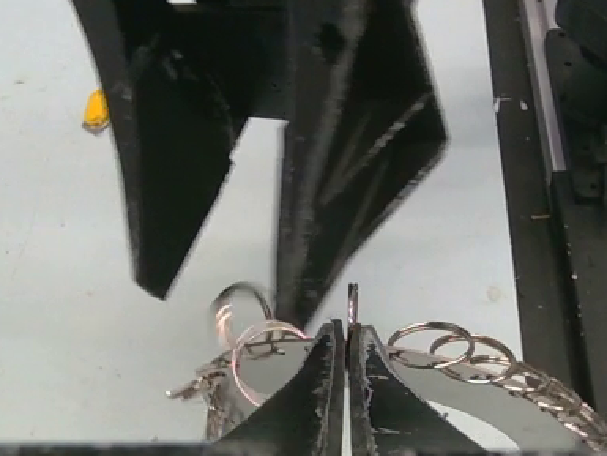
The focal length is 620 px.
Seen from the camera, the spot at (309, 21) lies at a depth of 0.155 metres.
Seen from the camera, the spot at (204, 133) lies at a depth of 0.222 metres.
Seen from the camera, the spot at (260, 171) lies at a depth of 0.536 metres.
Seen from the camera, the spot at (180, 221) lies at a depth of 0.216 metres.
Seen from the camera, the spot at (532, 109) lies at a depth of 0.552 metres.
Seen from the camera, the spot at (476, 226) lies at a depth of 0.475 metres.
